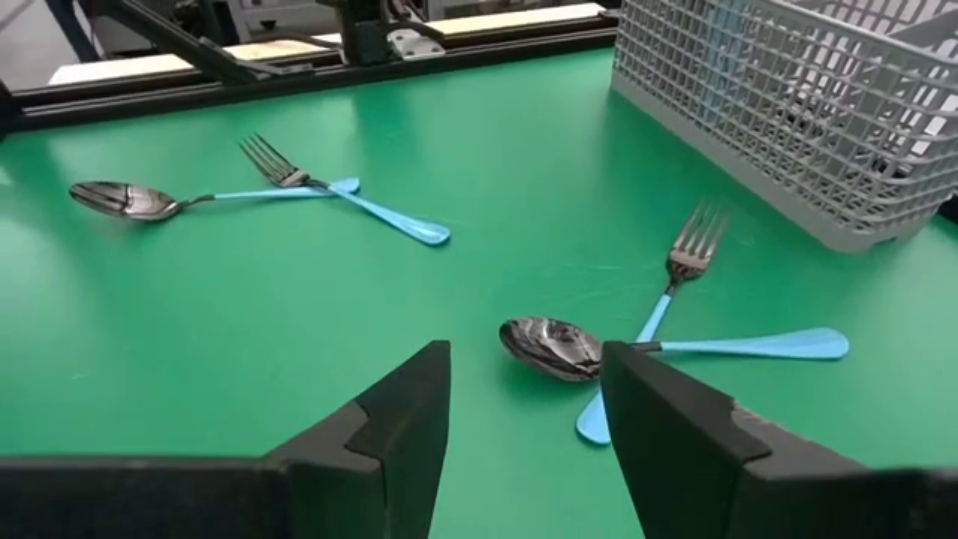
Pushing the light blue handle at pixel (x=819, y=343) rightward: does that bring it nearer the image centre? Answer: no
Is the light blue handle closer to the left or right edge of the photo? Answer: right
